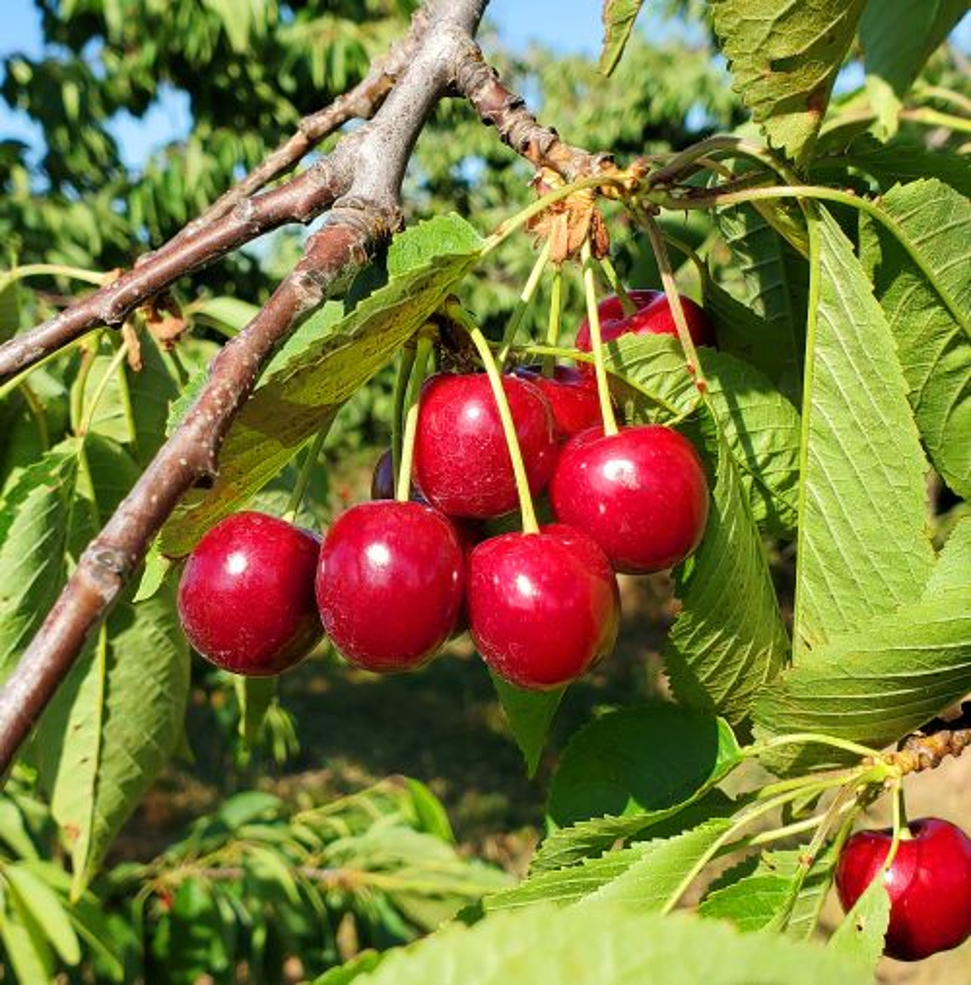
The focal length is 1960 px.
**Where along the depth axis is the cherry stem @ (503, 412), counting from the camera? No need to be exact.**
27 cm.

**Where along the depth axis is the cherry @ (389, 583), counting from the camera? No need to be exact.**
27 cm.

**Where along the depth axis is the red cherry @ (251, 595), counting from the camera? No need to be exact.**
28 cm.

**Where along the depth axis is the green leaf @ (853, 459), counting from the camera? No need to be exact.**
30 cm.

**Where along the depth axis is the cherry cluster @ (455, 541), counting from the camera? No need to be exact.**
28 cm.

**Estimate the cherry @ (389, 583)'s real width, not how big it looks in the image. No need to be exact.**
2 cm.

